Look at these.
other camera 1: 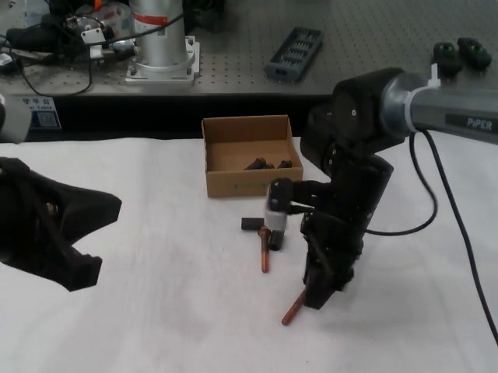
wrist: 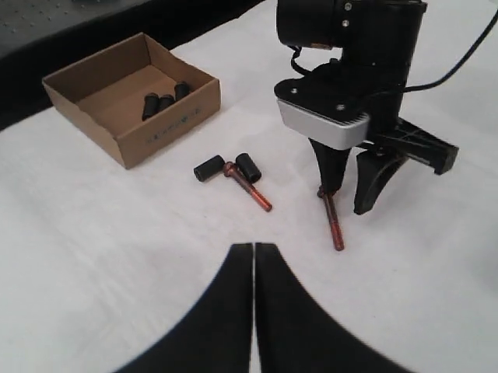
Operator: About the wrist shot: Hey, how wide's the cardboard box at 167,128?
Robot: About 152 mm across.
